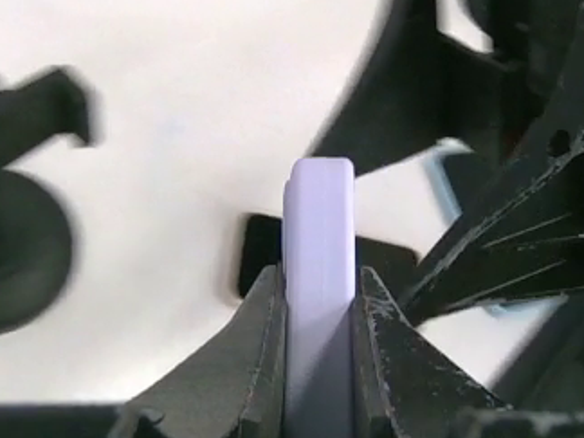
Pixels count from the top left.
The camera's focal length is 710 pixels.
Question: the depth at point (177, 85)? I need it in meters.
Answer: 0.558m.

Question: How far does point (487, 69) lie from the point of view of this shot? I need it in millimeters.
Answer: 285mm.

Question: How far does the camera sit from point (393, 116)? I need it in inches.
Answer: 12.1in.

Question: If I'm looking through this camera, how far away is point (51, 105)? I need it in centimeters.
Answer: 30.7cm.

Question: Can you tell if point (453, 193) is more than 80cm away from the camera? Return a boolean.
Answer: False

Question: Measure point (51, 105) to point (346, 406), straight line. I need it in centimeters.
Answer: 23.5cm.

